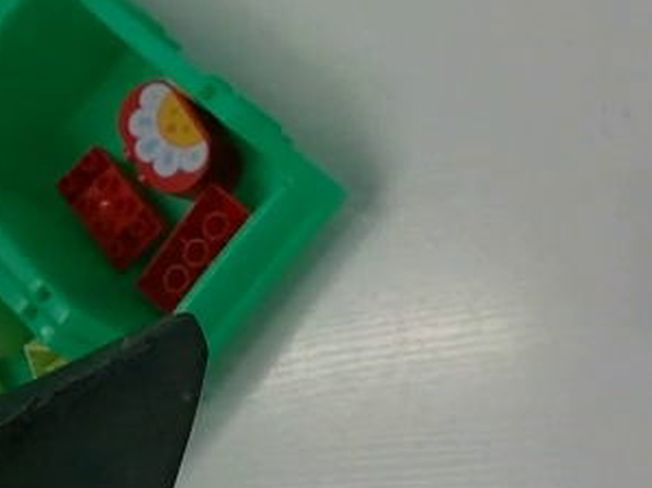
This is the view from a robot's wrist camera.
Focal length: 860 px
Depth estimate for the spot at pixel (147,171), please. 43.7 centimetres
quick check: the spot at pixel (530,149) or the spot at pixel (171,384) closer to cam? The spot at pixel (171,384)
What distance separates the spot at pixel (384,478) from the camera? 39.4 centimetres
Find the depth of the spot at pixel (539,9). 40.3 centimetres
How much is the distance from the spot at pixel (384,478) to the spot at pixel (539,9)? 23.4 centimetres
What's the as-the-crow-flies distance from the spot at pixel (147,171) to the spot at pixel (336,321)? 11.8 centimetres
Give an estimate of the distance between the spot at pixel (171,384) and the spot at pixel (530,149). 28.4 centimetres
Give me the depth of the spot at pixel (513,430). 37.2 centimetres
